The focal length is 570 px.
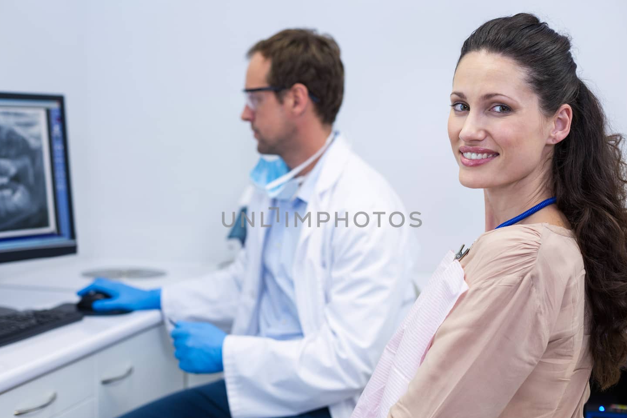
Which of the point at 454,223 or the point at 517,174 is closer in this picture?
the point at 517,174

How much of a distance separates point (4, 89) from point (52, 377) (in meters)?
1.16

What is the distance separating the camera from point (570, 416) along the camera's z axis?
836mm

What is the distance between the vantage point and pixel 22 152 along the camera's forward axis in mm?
1496

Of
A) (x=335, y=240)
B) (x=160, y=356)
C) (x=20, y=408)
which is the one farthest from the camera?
(x=160, y=356)

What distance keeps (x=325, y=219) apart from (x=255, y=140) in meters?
0.81

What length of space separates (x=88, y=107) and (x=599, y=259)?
2.03 m

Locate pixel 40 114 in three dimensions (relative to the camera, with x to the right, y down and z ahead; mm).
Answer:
(-726, -251, 1525)

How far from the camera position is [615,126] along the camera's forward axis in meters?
1.76

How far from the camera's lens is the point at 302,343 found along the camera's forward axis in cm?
130

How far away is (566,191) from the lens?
0.87 metres

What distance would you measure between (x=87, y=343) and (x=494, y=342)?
36.7 inches

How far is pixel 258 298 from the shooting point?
1617mm

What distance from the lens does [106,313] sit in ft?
4.94

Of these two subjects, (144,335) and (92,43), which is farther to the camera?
(92,43)

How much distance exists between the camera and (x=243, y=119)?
65.4 inches

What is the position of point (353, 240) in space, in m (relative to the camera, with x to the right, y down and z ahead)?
(0.10, 0.08, 1.35)

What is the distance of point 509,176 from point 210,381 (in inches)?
57.3

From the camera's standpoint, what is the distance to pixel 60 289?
5.85ft

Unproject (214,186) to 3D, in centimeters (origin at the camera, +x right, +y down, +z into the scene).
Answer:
(-38, -9, 220)

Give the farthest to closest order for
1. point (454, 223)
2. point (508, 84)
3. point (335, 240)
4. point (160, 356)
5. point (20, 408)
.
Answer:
1. point (454, 223)
2. point (160, 356)
3. point (335, 240)
4. point (20, 408)
5. point (508, 84)

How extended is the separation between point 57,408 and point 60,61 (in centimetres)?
142

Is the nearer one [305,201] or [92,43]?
[305,201]
